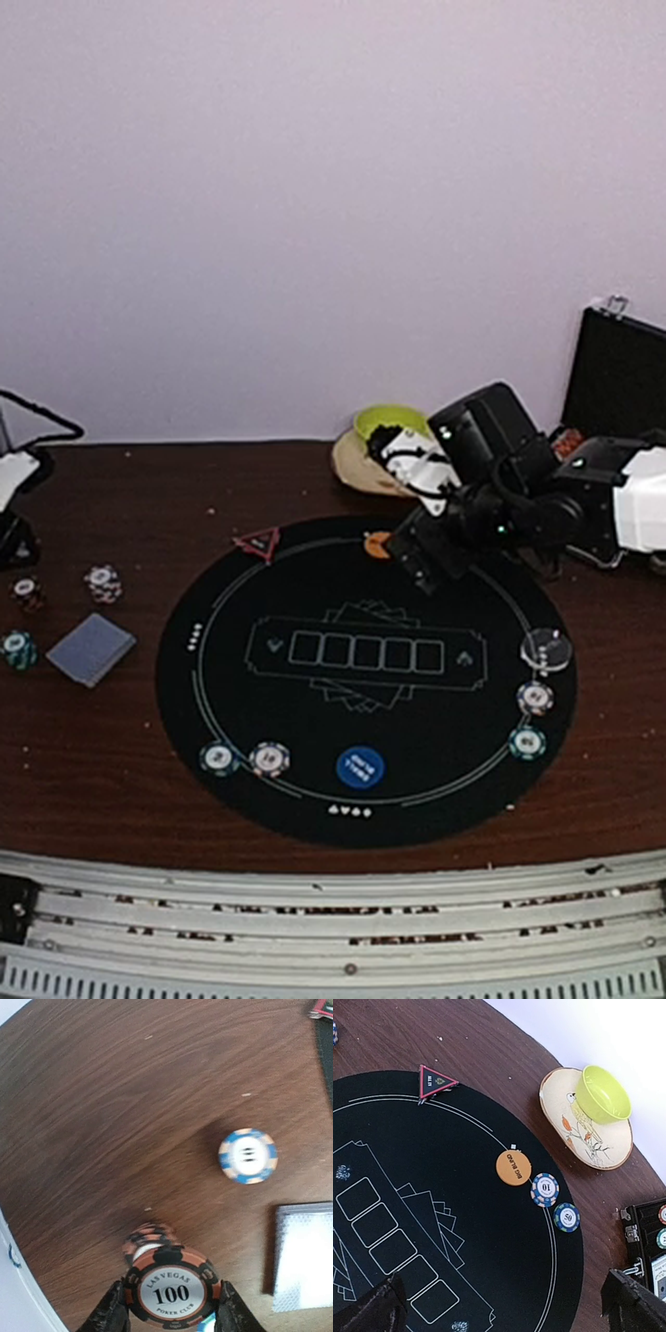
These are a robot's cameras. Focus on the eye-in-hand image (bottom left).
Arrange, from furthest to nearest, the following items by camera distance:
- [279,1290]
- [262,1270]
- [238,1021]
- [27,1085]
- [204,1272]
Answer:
1. [27,1085]
2. [238,1021]
3. [262,1270]
4. [279,1290]
5. [204,1272]

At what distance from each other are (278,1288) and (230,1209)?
0.080 meters

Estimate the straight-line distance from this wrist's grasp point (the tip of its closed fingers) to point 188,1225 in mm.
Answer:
98

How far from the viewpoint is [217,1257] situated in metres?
0.183

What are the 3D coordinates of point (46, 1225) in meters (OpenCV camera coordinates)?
(-0.118, 0.057, 0.204)

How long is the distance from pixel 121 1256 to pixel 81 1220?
0.160ft

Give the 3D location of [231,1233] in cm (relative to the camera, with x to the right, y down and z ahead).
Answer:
(5.4, 5.6, 18.3)

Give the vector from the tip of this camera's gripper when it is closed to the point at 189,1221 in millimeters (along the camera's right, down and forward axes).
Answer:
(17, -9, 97)

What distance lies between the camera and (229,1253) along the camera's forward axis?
182mm

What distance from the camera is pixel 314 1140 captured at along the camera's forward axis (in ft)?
0.592

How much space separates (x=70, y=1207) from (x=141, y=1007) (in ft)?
0.715

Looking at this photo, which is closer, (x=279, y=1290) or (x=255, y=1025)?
(x=279, y=1290)

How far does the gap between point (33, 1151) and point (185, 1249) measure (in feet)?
0.647

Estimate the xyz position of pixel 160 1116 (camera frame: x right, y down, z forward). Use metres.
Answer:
(-0.005, -0.042, 0.199)

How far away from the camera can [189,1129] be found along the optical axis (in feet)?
0.639

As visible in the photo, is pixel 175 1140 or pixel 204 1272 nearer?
pixel 204 1272

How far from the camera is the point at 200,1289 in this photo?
0.269 feet

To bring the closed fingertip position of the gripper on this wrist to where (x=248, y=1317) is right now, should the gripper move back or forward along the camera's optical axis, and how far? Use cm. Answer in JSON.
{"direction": "back", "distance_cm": 3.1}

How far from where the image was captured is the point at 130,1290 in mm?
84

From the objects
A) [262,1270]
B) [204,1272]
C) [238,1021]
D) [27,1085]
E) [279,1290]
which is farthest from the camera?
[27,1085]

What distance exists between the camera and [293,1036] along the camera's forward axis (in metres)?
0.190

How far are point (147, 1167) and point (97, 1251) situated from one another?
0.089 metres

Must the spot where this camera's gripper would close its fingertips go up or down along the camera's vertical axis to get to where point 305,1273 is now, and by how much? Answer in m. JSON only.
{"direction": "down", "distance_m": 0.032}

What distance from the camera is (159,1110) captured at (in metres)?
0.199

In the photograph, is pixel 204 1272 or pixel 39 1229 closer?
pixel 204 1272

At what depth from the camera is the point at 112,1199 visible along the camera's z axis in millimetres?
198
